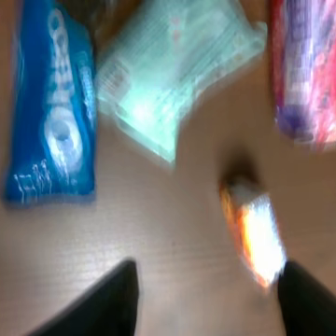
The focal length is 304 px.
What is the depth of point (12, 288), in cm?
24.0
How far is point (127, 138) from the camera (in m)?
0.239
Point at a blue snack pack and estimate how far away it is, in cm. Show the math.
Position in the image: (53, 103)
Opposite edges: (13, 103), (96, 105)
Apparent span = √((96 − 13)² + (105 − 103)²) = 83 px
Real span ≈ 5.7 cm
Depth = focal length × real span / apparent span = 304 × 5.7 / 83 = 20.9 cm
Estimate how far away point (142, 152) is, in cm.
24.5
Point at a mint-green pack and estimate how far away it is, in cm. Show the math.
Position in the image: (177, 69)
Opposite edges: (127, 22), (207, 87)
Apparent span = √((207 − 127)² + (87 − 22)²) = 103 px
Real span ≈ 6.7 cm
Depth = focal length × real span / apparent span = 304 × 6.7 / 103 = 19.8 cm
